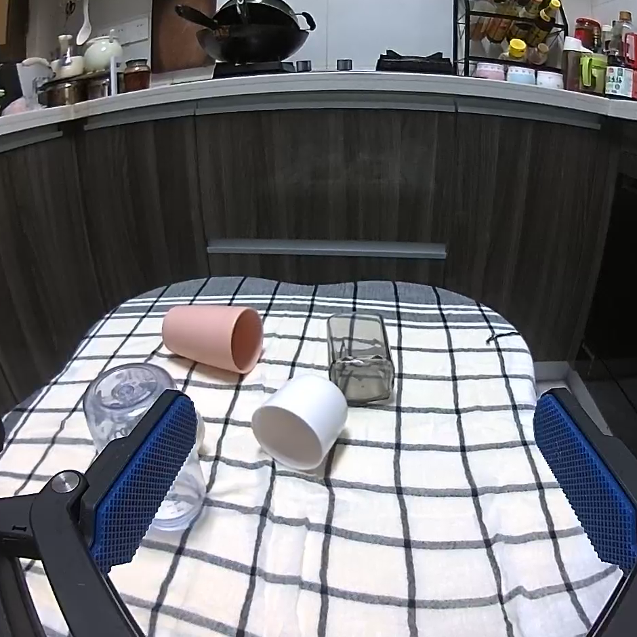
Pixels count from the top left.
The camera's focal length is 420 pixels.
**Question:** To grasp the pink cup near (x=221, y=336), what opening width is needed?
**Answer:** 66 millimetres

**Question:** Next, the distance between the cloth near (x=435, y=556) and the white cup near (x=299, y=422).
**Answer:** 147 millimetres

